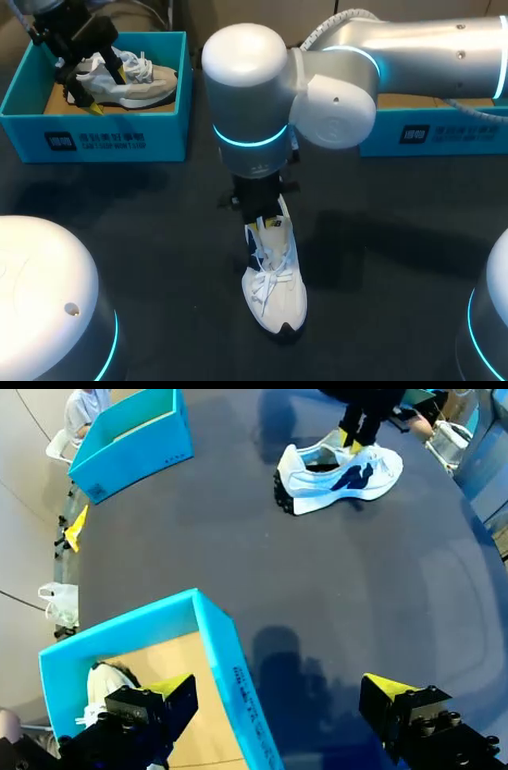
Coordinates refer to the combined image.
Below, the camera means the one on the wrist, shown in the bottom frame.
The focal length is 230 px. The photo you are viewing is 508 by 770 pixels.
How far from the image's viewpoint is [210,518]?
422mm

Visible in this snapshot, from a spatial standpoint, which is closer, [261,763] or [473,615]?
[261,763]

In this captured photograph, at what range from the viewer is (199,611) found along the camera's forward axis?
8.29 inches

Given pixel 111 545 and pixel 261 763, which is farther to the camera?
pixel 111 545

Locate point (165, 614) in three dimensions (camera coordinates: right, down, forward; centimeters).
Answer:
(-9.7, 3.7, 23.7)

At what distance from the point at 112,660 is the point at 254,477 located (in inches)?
17.71

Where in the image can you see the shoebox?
(252, 706)

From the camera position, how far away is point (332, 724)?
273 mm

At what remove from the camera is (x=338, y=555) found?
365 mm

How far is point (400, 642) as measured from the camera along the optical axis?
300mm

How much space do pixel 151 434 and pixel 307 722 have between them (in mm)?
619

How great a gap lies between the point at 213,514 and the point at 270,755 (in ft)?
1.319

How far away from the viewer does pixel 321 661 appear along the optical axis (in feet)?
1.016

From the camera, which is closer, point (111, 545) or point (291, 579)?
point (291, 579)

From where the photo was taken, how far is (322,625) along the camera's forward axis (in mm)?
328

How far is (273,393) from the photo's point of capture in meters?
0.607

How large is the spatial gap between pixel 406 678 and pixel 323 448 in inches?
16.30

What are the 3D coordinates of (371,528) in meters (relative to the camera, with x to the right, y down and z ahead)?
(0.213, -0.096, 0.376)
